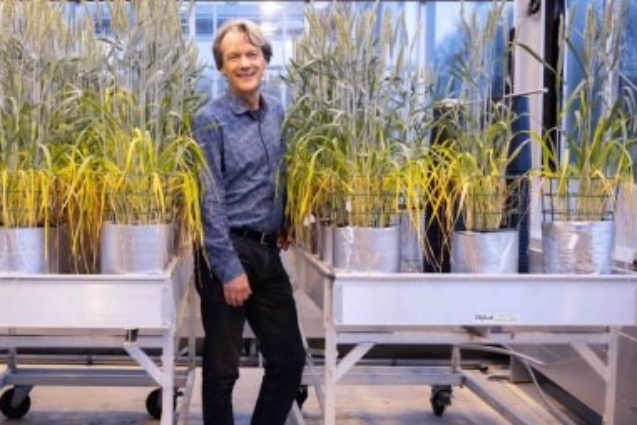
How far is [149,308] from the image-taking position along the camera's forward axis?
2.25 m

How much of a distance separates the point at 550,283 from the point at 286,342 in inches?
35.9

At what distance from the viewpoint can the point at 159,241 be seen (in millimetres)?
2333

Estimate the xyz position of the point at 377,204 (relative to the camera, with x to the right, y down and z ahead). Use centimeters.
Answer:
(18, -2, 258)

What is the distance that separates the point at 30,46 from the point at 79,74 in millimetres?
298

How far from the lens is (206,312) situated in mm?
2808

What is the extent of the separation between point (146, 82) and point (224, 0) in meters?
2.87

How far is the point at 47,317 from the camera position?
2215 mm

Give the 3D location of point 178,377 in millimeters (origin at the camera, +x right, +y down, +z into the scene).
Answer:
(-615, 723, 3576)

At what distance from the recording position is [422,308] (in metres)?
2.43

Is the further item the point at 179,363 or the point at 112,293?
the point at 179,363

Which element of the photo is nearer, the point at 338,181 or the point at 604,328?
the point at 338,181

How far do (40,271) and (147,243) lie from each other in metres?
0.33

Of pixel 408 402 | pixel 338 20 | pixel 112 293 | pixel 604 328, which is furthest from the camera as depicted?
pixel 408 402

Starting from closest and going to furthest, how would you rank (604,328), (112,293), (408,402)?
(112,293) → (604,328) → (408,402)

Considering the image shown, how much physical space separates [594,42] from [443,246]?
0.79m

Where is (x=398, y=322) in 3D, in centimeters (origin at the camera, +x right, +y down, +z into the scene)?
(23, 32, 242)

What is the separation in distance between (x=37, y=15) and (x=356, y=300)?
4.18 ft

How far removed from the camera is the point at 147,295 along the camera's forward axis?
88.4 inches

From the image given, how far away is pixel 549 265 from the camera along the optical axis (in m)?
2.60

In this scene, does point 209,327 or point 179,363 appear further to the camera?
point 179,363

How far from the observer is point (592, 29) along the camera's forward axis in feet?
8.85

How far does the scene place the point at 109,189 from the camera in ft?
7.74
